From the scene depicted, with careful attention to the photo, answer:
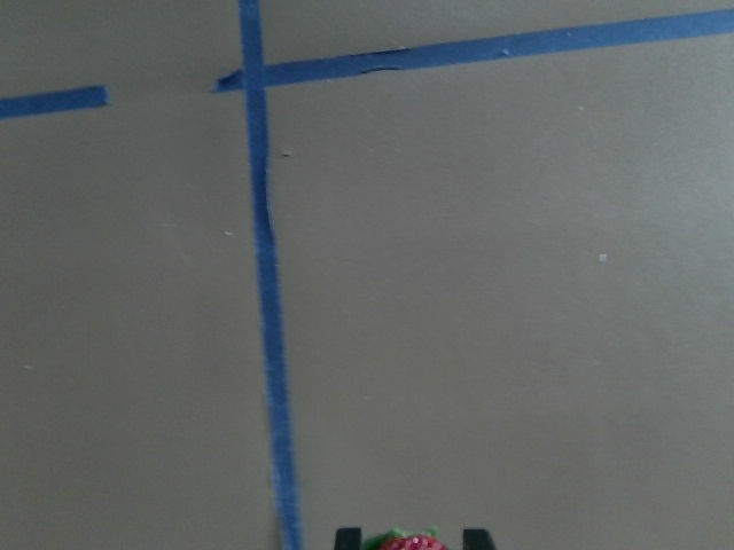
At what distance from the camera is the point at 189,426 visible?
0.771ft

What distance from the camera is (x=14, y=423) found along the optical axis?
244 millimetres

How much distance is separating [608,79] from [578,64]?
0.54 inches

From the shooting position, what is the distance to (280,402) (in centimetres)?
23.1

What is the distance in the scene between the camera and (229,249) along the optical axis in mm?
236

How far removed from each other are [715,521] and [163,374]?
0.771 ft

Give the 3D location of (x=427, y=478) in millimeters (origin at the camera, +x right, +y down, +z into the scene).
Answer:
(25, 86, 221)

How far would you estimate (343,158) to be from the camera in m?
0.231

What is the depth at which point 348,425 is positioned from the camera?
0.226 m

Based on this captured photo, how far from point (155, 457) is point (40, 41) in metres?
0.202

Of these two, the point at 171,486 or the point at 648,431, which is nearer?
the point at 648,431

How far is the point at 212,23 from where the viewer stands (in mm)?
241

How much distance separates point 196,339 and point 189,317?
1.0cm

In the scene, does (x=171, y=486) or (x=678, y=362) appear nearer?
(x=678, y=362)

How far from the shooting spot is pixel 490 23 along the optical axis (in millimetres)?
227

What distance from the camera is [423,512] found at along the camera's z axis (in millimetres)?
221

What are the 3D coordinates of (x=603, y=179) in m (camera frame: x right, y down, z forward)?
(0.097, -0.039, 0.219)

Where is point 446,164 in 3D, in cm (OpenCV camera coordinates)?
(3.3, -4.6, 22.6)

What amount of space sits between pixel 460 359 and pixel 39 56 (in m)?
0.240

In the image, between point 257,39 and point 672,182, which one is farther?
point 257,39

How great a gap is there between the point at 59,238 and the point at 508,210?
0.668ft
